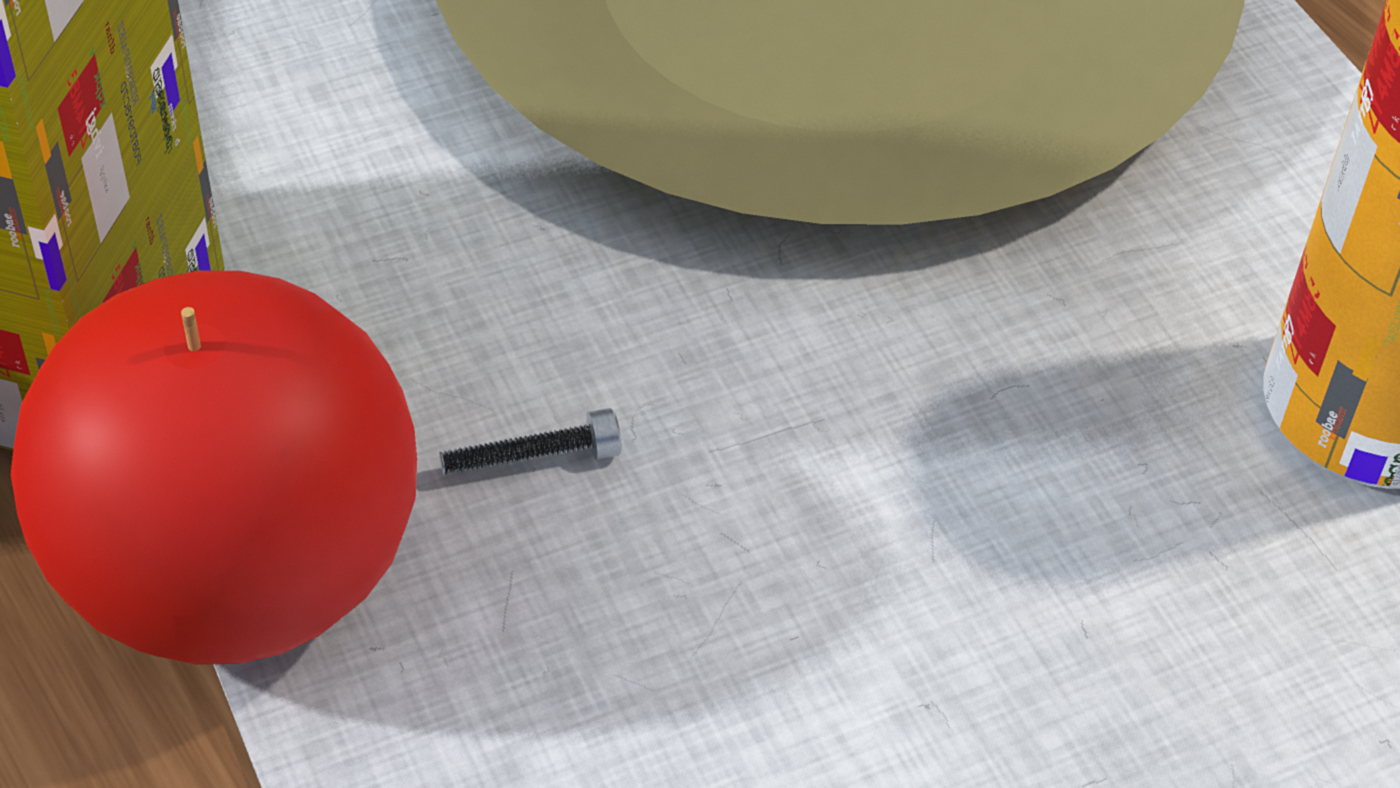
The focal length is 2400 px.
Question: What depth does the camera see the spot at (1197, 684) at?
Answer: 52.3 centimetres.

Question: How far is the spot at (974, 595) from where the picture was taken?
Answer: 53.6 centimetres.

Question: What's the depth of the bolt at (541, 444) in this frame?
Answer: 55.0 centimetres.

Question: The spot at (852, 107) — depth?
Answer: 63.0 centimetres.

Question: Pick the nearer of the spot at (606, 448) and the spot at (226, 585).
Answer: The spot at (226, 585).

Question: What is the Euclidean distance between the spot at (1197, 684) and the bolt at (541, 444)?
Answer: 15.6 centimetres.

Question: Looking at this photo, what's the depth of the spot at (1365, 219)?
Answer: 50.5 centimetres.

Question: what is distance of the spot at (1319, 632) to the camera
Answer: 53.2 centimetres.

